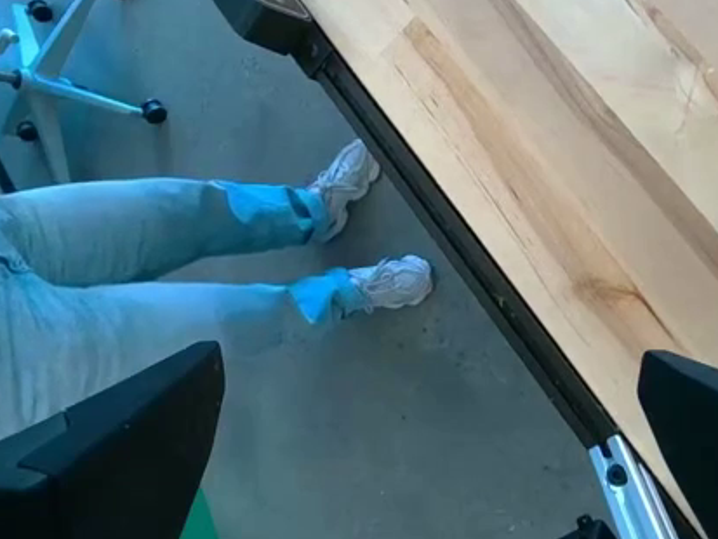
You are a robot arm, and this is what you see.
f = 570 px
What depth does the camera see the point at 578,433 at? 30.1 centimetres
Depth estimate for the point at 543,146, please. 29.7 centimetres
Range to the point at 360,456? 136.7 centimetres
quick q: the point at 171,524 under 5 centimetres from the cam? no
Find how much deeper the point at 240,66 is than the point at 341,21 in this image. 114.7 centimetres
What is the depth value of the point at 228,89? 153.1 centimetres
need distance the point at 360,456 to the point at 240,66 104.1 centimetres
